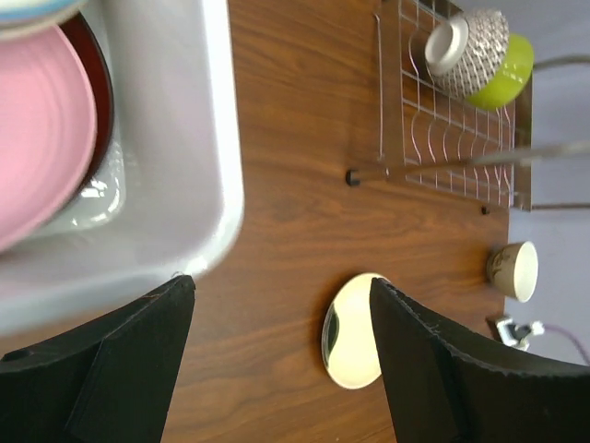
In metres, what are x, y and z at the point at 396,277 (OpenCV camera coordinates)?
(0.145, 0.079, 0.542)

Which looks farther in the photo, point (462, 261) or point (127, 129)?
point (462, 261)

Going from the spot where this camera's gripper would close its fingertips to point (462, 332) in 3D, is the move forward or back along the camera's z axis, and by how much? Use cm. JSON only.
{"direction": "back", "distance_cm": 5.9}

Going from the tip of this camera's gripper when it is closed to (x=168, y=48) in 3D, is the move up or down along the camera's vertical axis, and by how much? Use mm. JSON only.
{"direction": "up", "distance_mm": 125}

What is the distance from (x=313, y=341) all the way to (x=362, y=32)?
407mm

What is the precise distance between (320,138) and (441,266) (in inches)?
13.10

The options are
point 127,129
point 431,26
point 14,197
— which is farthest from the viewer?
point 431,26

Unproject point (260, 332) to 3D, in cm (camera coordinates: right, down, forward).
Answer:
(-4.5, 11.9, 39.5)

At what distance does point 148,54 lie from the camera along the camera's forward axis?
8.83 inches

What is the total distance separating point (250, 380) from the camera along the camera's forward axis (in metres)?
0.389

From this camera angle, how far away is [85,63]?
0.771ft

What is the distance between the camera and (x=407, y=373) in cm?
9.9

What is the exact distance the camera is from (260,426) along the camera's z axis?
399 millimetres

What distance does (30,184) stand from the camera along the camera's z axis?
0.711 ft

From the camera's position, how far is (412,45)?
0.523 m

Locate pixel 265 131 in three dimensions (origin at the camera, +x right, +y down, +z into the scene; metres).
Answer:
(-0.038, -0.101, 0.390)

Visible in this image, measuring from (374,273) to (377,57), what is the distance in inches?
11.74

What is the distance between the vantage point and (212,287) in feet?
1.175

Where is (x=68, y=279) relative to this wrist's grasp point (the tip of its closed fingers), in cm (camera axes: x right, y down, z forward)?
(-8.9, -0.1, 0.1)

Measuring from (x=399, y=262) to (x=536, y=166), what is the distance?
1.580 ft

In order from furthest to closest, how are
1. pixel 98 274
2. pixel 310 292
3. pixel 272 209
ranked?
pixel 310 292 > pixel 272 209 > pixel 98 274

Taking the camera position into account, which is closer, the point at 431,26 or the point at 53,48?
the point at 53,48

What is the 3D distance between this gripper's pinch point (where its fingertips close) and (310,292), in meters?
0.295

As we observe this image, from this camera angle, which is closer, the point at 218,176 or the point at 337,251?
the point at 218,176

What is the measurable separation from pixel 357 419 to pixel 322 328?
0.159m

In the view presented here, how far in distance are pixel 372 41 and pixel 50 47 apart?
40.0cm

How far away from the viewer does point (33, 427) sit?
0.194 feet
